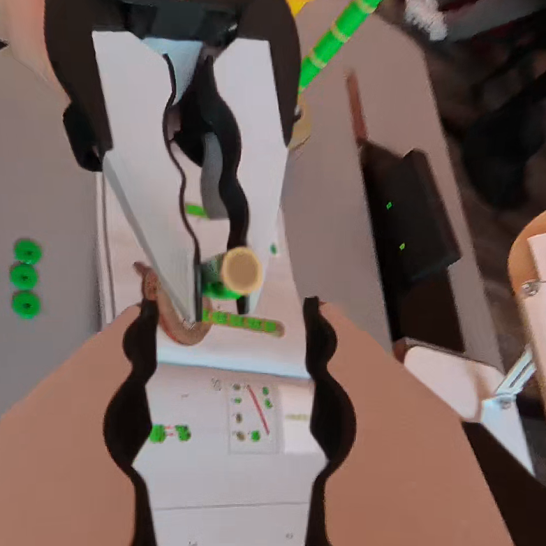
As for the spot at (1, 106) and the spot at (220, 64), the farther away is the spot at (1, 106).
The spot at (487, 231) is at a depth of 96.2 inches.
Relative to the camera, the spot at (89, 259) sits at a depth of 15.3 inches.
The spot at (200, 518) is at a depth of 13.3 inches.
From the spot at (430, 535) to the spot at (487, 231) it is 99.4 inches.
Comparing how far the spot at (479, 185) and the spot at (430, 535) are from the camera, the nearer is the spot at (430, 535).
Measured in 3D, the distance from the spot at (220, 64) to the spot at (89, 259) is 8.3 inches.
